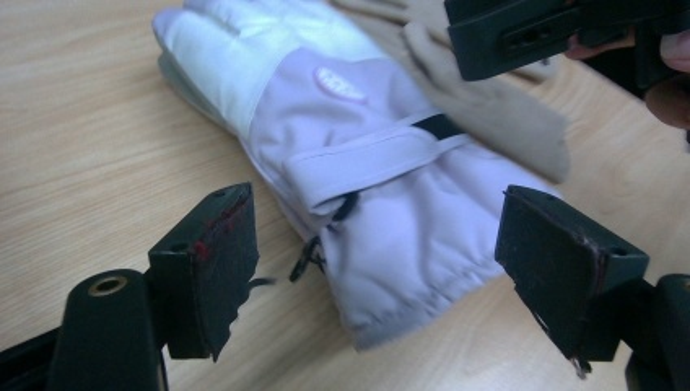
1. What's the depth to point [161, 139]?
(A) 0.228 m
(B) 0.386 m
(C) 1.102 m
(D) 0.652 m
A
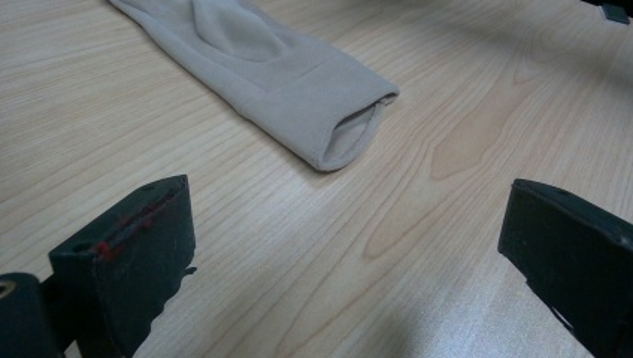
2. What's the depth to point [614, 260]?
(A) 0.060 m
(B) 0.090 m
A
